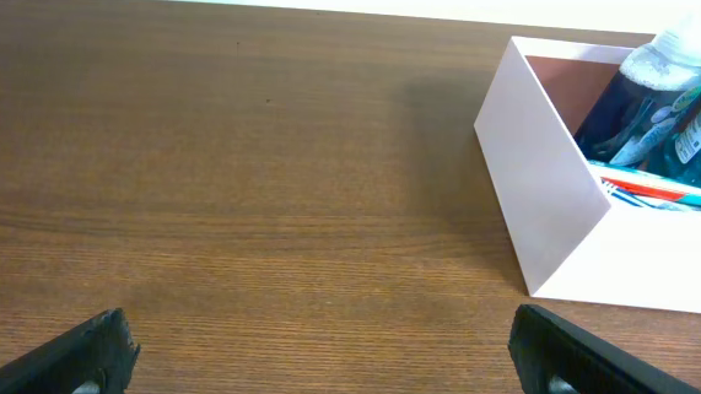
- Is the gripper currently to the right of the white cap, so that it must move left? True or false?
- false
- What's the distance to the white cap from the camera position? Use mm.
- 276 mm
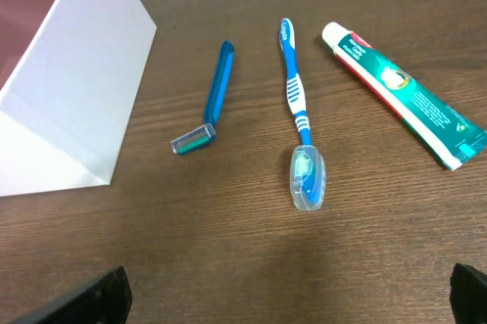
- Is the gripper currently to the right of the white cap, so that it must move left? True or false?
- false
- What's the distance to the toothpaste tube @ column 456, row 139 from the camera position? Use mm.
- 191 mm
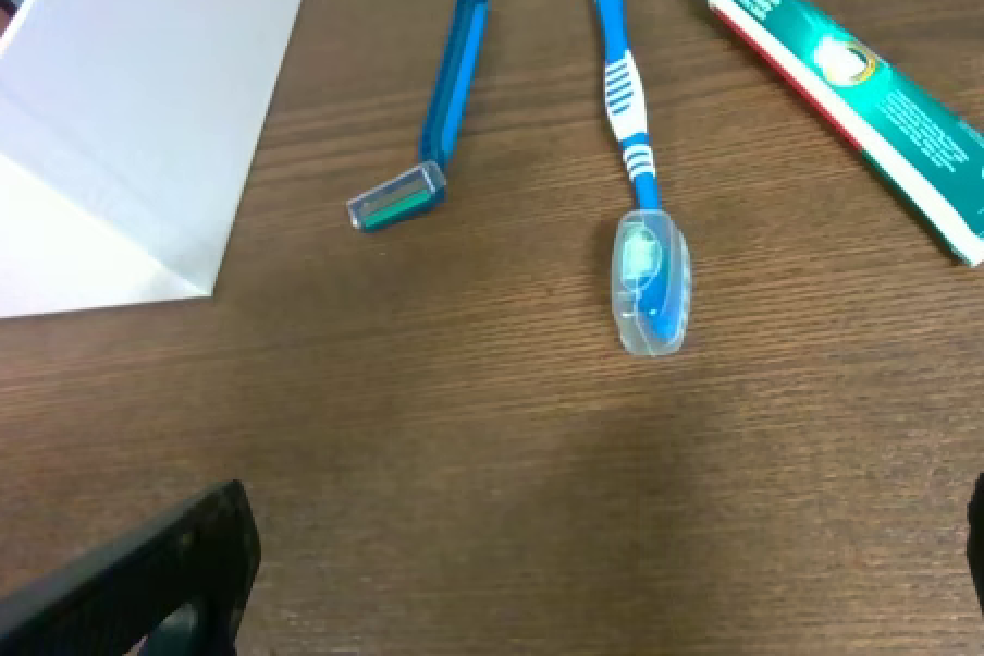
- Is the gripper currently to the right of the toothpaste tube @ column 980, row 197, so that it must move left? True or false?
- false
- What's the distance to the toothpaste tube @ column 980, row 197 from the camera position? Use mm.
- 191 mm
